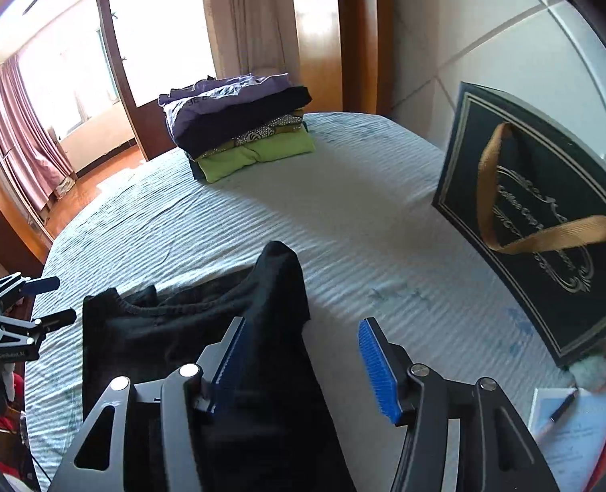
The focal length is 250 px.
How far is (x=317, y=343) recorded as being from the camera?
20.4 centimetres

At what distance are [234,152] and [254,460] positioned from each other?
0.418m

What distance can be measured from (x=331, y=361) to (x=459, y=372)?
12.0cm

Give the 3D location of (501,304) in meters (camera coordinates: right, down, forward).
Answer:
(0.219, 0.061, 0.202)

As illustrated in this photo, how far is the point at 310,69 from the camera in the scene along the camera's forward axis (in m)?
0.767

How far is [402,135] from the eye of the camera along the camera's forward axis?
1.532 ft

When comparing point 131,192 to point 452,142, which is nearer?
point 452,142

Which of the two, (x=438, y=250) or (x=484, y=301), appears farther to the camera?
(x=438, y=250)

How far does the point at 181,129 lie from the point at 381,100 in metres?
0.599

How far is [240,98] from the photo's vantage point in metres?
0.327

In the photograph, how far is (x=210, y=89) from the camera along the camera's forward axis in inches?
16.52

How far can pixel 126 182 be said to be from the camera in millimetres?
466

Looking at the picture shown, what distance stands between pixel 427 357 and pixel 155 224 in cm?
40.0

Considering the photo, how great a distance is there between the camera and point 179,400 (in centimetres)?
5.5

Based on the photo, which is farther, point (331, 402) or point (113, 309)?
point (113, 309)

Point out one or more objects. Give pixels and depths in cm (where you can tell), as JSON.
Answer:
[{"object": "pen", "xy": [561, 411]}, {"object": "garment", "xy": [184, 331], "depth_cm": 19.5}, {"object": "gold ribbon", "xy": [545, 238]}, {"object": "bed", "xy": [358, 193], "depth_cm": 33.5}]

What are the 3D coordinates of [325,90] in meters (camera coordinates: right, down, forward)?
(0.081, -0.557, 0.757)

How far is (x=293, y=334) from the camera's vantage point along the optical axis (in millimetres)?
198
